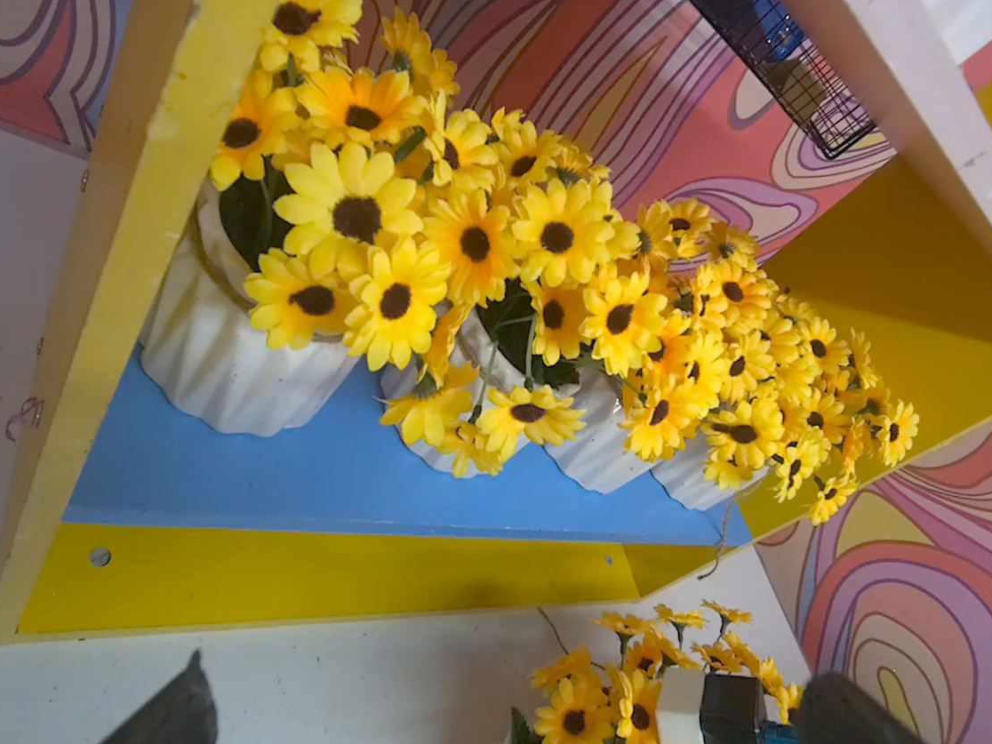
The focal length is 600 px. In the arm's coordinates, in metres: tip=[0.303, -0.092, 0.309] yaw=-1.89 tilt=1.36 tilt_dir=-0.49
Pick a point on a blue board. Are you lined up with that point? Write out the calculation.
Blue board: at (331, 476)
Going straight down, the gripper lands: below the image
Offset right in the image ≈ 0.015 m
Offset up in the image ≈ 0.142 m
Image right, in the arm's axes = (cos(yaw), sin(yaw)) = (cos(-1.89), sin(-1.89)) = (-0.314, -0.949)
Image up, in the arm's axes = (-sin(yaw), cos(yaw)) = (0.949, -0.314)
Move = offset right × image right + offset up × image up = 0.015 × (-0.314, -0.949) + 0.142 × (0.949, -0.314) = (0.130, -0.059) m
New position = tip + move = (0.303, -0.092) + (0.130, -0.059) = (0.433, -0.151) m
Length of the move = √(0.130² + (-0.059)²) = 0.143 m
Lined up (within 0.02 m)? 0.143 ≥ 0.02, so no
